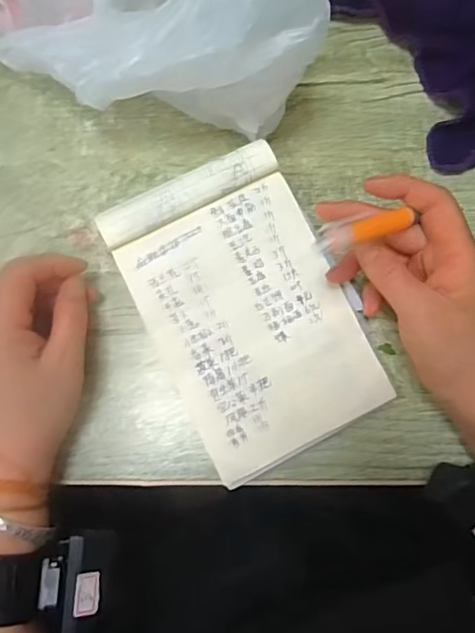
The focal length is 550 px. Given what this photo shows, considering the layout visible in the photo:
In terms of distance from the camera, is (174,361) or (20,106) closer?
(174,361)

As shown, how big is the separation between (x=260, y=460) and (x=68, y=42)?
0.979 ft

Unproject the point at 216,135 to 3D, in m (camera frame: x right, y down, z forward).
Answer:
(-0.015, -0.137, 0.409)

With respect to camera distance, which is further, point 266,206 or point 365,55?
point 365,55

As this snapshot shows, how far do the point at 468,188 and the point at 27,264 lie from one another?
0.313m

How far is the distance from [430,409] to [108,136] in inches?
11.96

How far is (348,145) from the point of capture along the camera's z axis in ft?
1.329

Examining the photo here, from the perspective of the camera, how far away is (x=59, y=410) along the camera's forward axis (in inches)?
12.85

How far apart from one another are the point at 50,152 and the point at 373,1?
0.270m

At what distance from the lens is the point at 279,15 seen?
28.9 cm

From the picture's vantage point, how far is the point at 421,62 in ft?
1.347

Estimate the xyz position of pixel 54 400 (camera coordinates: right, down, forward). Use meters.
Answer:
(-0.108, 0.049, 0.324)

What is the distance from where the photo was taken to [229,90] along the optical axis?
1.174 ft

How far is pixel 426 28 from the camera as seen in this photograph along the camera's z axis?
405 mm

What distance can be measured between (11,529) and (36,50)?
30.2 cm

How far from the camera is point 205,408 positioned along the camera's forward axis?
0.364 meters

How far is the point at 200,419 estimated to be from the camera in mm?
362

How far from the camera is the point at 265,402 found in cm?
36.6

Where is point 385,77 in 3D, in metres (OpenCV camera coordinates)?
(0.115, -0.186, 0.419)

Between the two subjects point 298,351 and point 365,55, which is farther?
point 365,55

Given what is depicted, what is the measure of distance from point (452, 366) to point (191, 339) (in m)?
0.166
